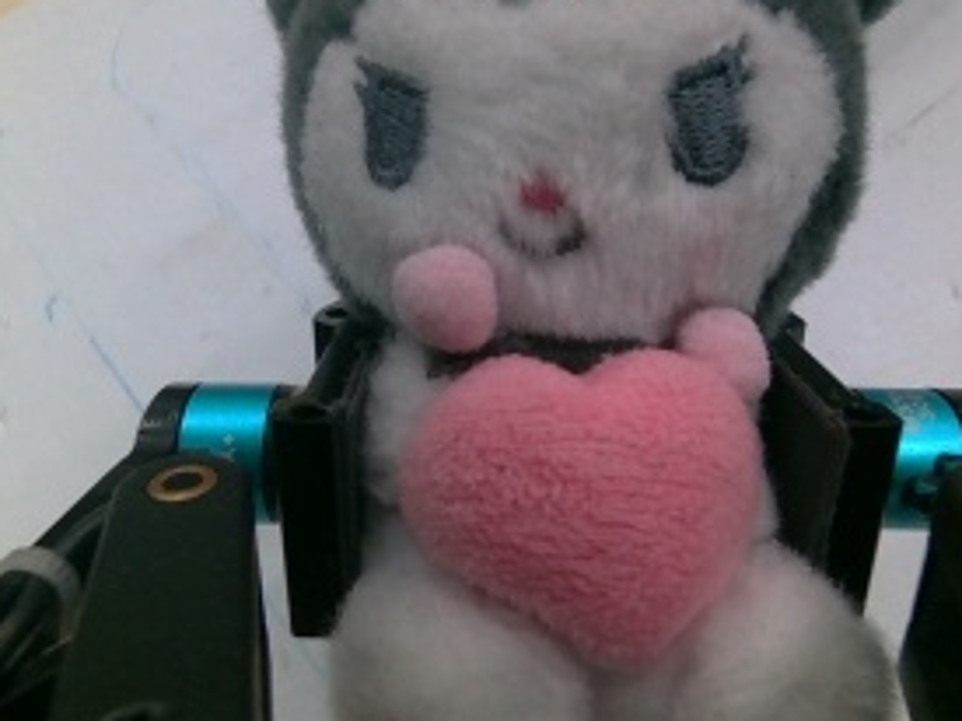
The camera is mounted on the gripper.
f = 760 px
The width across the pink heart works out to 2.5 centimetres.
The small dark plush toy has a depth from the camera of 5.9 centimetres.
